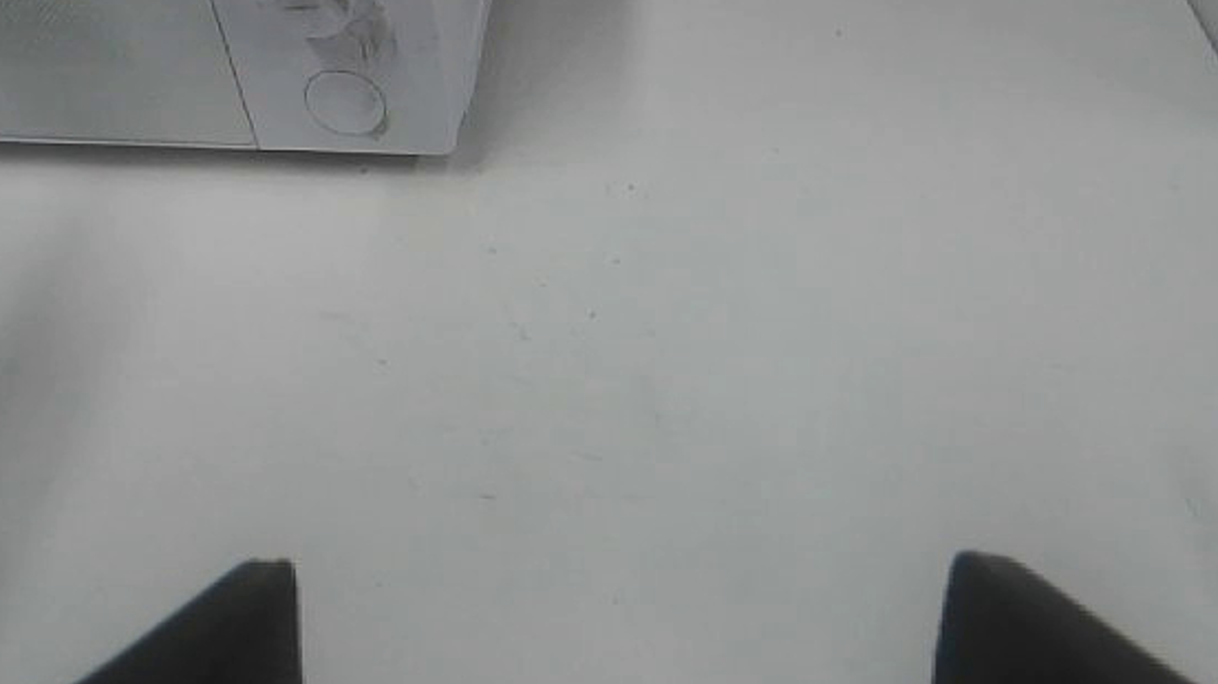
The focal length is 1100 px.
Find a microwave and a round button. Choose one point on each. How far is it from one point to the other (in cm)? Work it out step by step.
Microwave: pixel (162, 5), depth ≈ 46.3 cm
Round button: pixel (343, 100), depth ≈ 49.6 cm
Gap in the image plane ≈ 7.4 cm
Depth gap = 49.6 − 46.3 = 3.3 cm
Straight-line distance = √(gap in the image plane² + depth gap²) = √(7.4² + 3.3²) = 8.1 cm
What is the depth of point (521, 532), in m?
0.408
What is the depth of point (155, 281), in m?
0.489
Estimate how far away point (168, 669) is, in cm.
9.1
